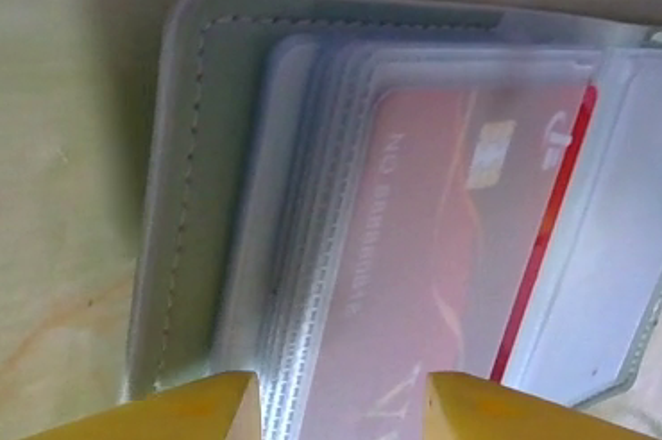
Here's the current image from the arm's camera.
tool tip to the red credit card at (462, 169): 3.2 centimetres.
